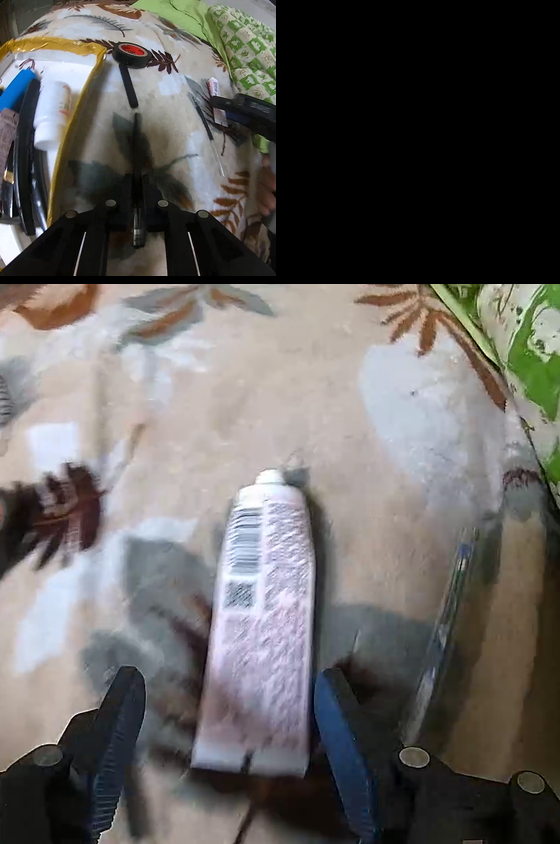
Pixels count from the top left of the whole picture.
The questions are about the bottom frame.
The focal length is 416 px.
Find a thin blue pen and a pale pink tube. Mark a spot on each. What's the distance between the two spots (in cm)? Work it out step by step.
Thin blue pen: at (445, 632), depth: about 11.9 cm
Pale pink tube: at (260, 632), depth: about 13.3 cm
Offset in the image plane: about 5.9 cm
Depth offset = 13.3 - 11.9 = 1.4 cm
Total distance = sqrt(offset in the image plane^2 + depth offset^2) = sqrt(5.9^2 + 1.4^2) = 6.1 cm
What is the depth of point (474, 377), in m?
0.140
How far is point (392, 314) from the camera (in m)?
0.165
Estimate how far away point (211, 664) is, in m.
0.136
